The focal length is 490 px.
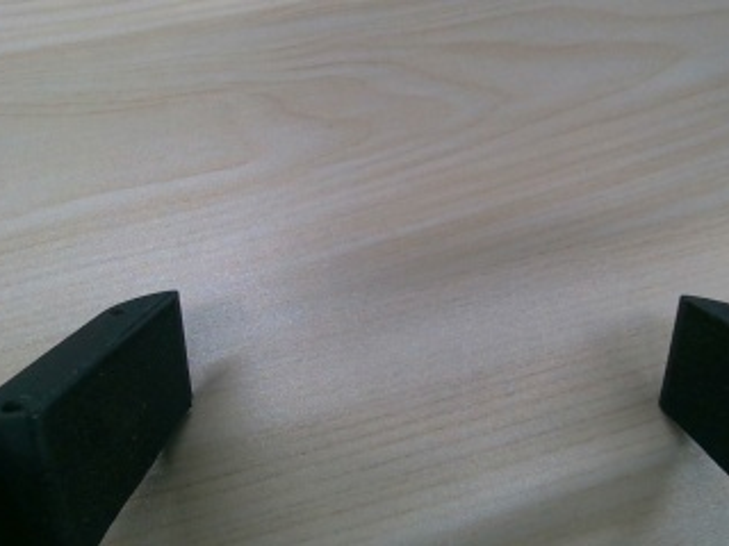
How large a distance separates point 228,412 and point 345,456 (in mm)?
30

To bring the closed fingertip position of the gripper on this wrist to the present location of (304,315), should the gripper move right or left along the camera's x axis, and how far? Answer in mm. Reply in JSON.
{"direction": "left", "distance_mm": 29}

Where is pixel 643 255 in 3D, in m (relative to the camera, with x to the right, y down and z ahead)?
(0.080, -0.005, 0.138)

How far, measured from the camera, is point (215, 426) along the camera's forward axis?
0.382 feet

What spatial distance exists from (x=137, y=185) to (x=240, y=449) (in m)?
0.088

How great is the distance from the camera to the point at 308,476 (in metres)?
0.111

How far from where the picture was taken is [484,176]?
0.153 meters

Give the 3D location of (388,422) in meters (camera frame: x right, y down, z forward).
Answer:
(0.006, 0.035, 0.117)

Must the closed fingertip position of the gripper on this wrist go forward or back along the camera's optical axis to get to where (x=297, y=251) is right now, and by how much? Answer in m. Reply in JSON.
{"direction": "forward", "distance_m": 0.028}

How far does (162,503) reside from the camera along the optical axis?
9.3 cm

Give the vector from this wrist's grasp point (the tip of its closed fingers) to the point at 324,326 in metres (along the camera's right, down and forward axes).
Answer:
(-0.024, 0.007, 0.017)

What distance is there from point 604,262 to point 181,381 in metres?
0.114

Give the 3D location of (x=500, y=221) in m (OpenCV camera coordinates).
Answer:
(0.040, -0.015, 0.145)

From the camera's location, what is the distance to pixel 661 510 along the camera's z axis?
0.106 metres

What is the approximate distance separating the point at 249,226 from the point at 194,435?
6.0 cm

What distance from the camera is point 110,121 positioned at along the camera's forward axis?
16.6 cm

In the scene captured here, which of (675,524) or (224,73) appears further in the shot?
(224,73)

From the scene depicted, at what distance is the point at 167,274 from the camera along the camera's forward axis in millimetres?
137

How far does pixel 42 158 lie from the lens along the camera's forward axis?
0.517ft

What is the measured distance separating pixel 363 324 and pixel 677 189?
107 mm

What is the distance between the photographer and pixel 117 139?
0.162 metres

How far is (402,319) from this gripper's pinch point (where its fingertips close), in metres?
0.019

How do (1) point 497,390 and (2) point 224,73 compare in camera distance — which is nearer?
(1) point 497,390

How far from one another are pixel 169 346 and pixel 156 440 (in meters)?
0.015

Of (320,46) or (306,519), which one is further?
(320,46)
